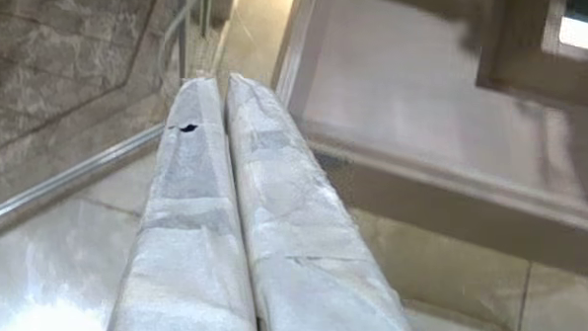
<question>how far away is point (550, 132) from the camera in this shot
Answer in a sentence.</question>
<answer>In camera coordinates, point (550, 132) has a depth of 34.7 in.</answer>
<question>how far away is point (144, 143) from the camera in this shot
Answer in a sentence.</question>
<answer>In camera coordinates, point (144, 143) has a depth of 38.4 in.</answer>
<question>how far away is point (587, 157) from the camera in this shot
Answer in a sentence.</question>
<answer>In camera coordinates, point (587, 157) has a depth of 34.8 in.</answer>
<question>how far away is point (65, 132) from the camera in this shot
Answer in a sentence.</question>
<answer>In camera coordinates, point (65, 132) has a depth of 38.3 in.</answer>
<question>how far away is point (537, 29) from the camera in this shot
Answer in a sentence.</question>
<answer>In camera coordinates, point (537, 29) has a depth of 30.3 in.</answer>
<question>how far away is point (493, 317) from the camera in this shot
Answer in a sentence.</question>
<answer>In camera coordinates, point (493, 317) has a depth of 43.2 in.</answer>
